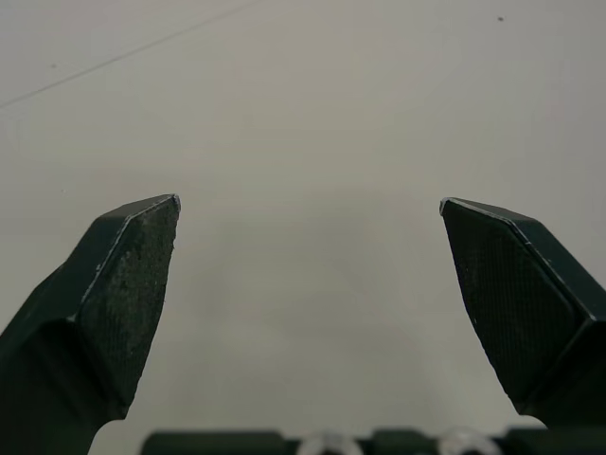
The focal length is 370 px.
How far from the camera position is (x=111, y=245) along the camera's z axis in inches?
2.52

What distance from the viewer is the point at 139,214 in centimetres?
7.3

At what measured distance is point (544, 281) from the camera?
6.2 cm

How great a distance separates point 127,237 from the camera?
0.07 m

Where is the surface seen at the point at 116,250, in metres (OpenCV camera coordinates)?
(-0.033, 0.004, 0.064)

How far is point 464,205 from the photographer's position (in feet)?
0.29

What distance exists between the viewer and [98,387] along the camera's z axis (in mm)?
62

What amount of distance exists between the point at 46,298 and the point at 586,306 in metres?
0.08

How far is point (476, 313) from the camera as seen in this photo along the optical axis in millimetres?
81

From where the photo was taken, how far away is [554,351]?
6.0 centimetres

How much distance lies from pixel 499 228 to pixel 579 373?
0.03m

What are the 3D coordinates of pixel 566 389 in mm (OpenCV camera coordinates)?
(44, 27, 61)

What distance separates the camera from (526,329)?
65 mm

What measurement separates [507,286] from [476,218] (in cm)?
1.7

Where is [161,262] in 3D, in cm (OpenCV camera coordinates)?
(-3.3, 0.8, 8.5)

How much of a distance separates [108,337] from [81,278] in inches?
0.44

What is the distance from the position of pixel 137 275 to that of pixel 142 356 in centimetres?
1.7

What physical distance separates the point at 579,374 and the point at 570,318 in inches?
0.40
